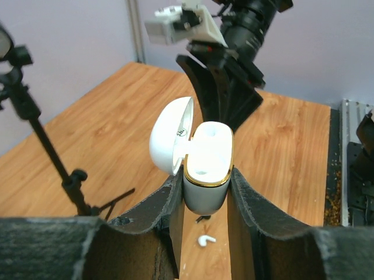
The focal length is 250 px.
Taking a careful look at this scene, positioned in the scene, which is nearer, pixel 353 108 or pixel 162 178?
pixel 162 178

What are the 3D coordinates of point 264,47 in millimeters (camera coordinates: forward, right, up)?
(758, 238, 287)

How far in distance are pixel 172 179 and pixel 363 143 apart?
0.501 m

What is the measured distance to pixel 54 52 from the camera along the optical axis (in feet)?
2.190

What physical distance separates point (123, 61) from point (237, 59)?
2.360 ft

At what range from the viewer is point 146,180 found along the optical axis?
549 millimetres

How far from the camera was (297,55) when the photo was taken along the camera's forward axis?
0.731 m

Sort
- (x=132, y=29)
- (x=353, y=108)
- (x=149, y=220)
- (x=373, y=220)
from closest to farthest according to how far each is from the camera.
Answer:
(x=149, y=220)
(x=373, y=220)
(x=353, y=108)
(x=132, y=29)

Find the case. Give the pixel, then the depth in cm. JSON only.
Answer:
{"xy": [209, 175], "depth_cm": 11.1}

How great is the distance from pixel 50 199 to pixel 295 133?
0.582 metres

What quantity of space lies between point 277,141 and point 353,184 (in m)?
0.197

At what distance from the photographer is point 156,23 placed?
9.79 inches

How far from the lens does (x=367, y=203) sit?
0.472 meters

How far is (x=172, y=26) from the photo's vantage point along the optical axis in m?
0.244

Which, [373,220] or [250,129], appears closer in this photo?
[373,220]

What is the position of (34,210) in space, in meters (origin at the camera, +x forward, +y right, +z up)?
(0.504, -0.289, -0.136)

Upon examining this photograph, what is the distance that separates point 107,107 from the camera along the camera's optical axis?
0.745m

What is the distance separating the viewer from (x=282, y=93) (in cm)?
82.7
